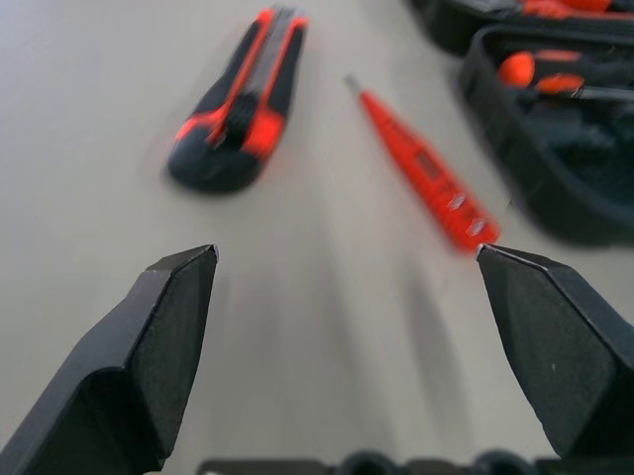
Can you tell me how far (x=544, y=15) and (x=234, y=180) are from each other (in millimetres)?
227

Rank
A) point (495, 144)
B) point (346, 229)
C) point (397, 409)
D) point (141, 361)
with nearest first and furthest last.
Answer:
point (141, 361) → point (397, 409) → point (346, 229) → point (495, 144)

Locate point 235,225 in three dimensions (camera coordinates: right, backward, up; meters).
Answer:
(-0.030, -0.143, 0.006)

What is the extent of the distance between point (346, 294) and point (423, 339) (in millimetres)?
29

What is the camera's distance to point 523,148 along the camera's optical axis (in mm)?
175

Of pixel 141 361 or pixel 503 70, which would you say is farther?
pixel 503 70

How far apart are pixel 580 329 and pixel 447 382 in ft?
0.207

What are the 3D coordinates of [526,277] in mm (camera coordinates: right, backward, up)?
(43, -81, -8)

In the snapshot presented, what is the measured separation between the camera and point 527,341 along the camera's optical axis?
0.081m

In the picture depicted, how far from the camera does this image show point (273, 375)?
11.3 centimetres

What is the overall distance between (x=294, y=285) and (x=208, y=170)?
2.14 inches

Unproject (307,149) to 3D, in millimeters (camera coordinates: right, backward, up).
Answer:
(-4, -173, 40)

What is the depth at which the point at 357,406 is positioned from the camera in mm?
113

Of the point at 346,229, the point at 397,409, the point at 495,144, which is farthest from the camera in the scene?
the point at 495,144

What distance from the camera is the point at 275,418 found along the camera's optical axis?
10.5 cm

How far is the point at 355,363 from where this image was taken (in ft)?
0.396

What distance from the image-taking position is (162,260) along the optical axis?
0.090m

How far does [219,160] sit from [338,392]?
9.2 cm

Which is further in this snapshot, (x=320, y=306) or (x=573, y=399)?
(x=320, y=306)

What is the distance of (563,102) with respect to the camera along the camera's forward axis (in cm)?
21.5

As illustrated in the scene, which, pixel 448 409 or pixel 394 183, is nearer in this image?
pixel 448 409

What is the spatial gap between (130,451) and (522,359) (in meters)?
0.077

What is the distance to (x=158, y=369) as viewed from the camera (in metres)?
0.065
